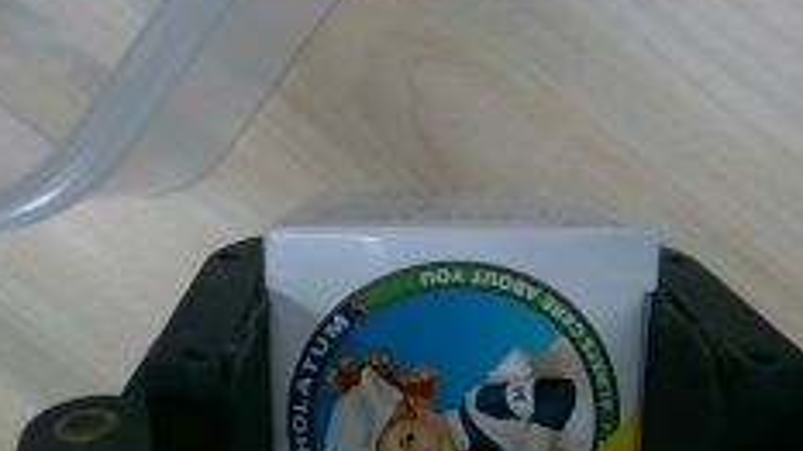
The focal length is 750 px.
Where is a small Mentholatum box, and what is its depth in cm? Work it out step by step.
Position in the image: (460, 301)
Endpoints: (273, 401), (639, 401)
Size in pixels = 639 − 273 = 366 px
Real size ≈ 4.0 cm
Distance = focal length × real size / size in pixels = 750 × 4.0 / 366 = 8.2 cm
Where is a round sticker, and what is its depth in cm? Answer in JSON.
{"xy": [449, 394], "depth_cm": 8.1}
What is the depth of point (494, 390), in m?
0.08
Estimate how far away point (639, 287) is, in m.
0.08
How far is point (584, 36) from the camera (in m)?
0.20
